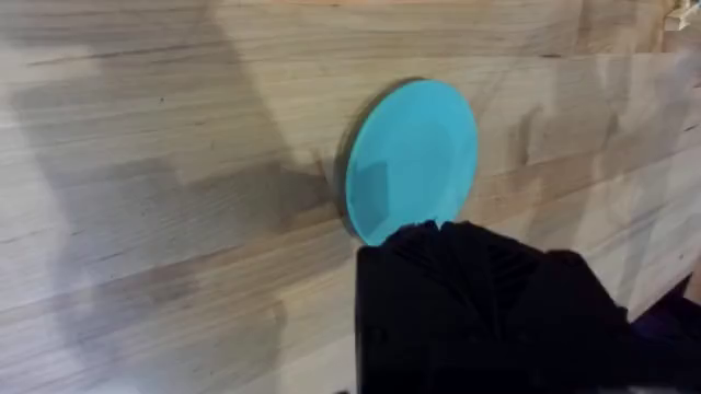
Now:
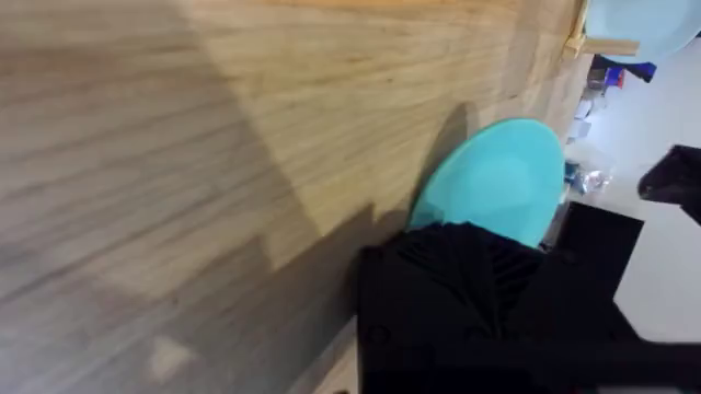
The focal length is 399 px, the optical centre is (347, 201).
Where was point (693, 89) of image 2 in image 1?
out of view
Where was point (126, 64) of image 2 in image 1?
out of view
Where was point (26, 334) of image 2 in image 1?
[86, 77]
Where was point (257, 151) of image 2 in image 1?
[214, 26]
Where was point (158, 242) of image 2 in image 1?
[150, 58]
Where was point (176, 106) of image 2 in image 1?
out of view
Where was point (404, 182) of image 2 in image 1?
[373, 93]
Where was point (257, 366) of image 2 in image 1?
[227, 177]
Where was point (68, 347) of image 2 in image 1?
[104, 94]
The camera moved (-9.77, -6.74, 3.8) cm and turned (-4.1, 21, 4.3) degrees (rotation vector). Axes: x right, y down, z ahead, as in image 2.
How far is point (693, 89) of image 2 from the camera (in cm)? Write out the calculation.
In image 1: out of view, so can't triangulate
Depth by eye ≈ 183.5 cm
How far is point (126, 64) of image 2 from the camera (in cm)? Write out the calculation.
In image 1: out of view, so can't triangulate
Depth by eye ≈ 6.4 cm
